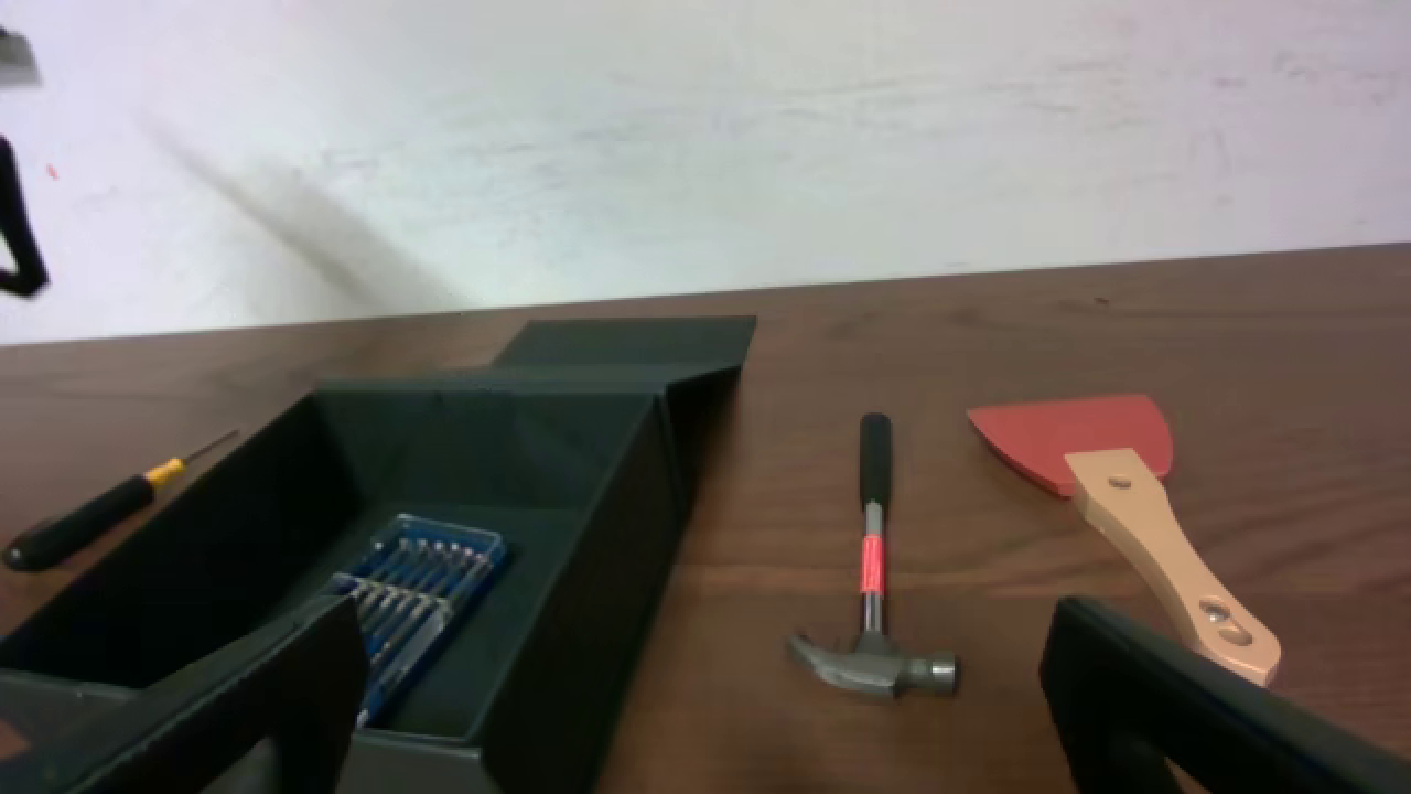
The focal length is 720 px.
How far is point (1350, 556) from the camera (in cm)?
29.5
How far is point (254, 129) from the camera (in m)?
0.60
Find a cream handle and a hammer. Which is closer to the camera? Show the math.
Cream handle: at (1125, 506), depth ≈ 31.5 cm
Hammer: at (874, 671), depth ≈ 26.8 cm
Comparison: 26.8 < 31.5
Closer: hammer
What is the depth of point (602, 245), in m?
0.62
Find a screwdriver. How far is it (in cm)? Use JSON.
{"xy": [67, 532], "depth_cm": 41.3}
